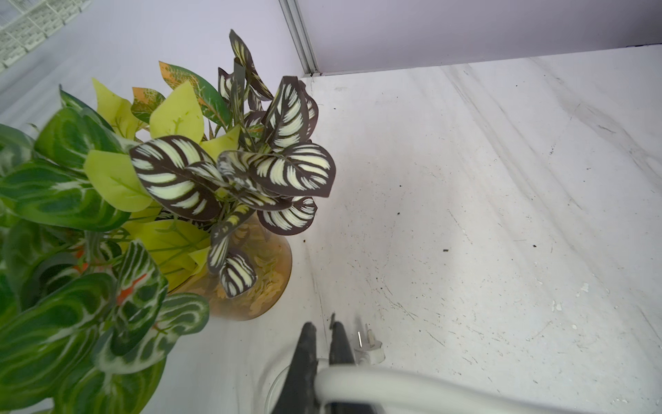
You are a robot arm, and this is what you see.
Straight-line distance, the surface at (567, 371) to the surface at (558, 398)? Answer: 2.6 centimetres.
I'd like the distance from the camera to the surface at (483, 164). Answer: 35.6 centimetres.
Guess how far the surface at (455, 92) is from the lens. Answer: 44.6 centimetres.
